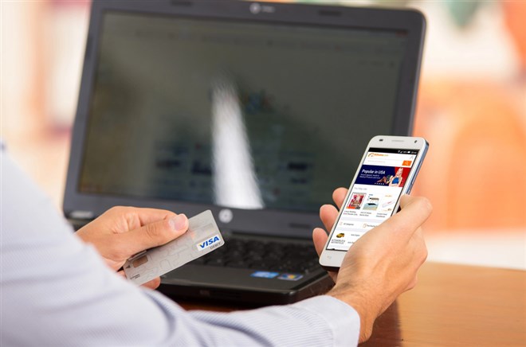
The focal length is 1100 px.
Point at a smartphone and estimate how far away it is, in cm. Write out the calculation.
Position in the image: (374, 192)
Edges: (323, 267), (412, 138)
Size in pixels = √((412 − 323)² + (267 − 138)²) = 157 px
True size ≈ 12.9 cm
Depth = focal length × true size / size in pixels = 1100 × 12.9 / 157 = 90.4 cm
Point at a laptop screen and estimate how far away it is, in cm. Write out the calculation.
Position in the image: (235, 109)
Edges: (87, 123), (395, 97)
Size in pixels = √((395 − 87)² + (123 − 97)²) = 309 px
True size ≈ 32.2 cm
Depth = focal length × true size / size in pixels = 1100 × 32.2 / 309 = 114.6 cm
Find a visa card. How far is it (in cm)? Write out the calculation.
Position in the image: (176, 250)
Edges: (127, 277), (217, 227)
Size in pixels = √((217 − 127)² + (277 − 227)²) = 103 px
True size ≈ 8.2 cm
Depth = focal length × true size / size in pixels = 1100 × 8.2 / 103 = 87.6 cm
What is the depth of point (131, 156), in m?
1.160
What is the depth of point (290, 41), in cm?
114.8
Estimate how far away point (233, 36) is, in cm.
116.3
